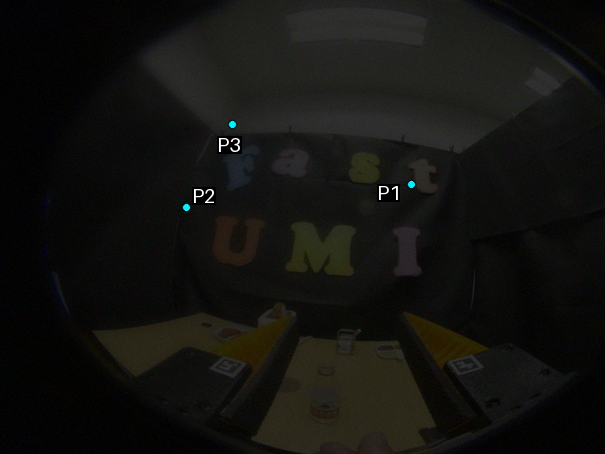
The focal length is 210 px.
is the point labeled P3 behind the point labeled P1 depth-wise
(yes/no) yes
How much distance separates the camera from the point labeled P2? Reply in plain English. I'd estimate 131.6 cm.
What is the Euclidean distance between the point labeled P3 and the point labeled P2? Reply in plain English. 155.4 cm
